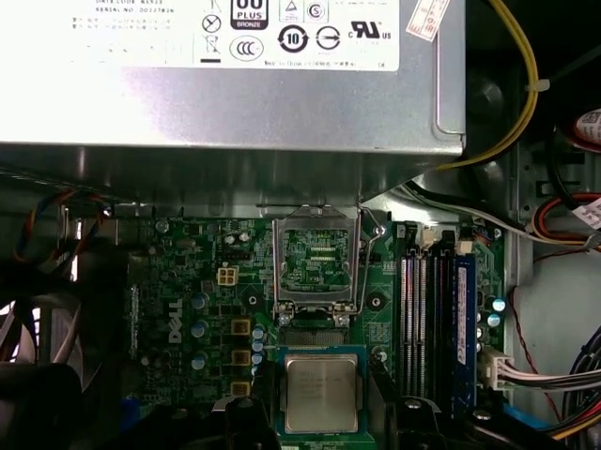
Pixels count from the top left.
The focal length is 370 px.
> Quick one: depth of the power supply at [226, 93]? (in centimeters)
roughly 8.6 cm
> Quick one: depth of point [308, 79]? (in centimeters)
roughly 8.7 cm
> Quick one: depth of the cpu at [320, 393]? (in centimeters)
roughly 15.0 cm
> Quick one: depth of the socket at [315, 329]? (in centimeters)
roughly 22.4 cm
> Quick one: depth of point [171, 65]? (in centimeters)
roughly 8.6 cm
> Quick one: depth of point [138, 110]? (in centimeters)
roughly 8.6 cm
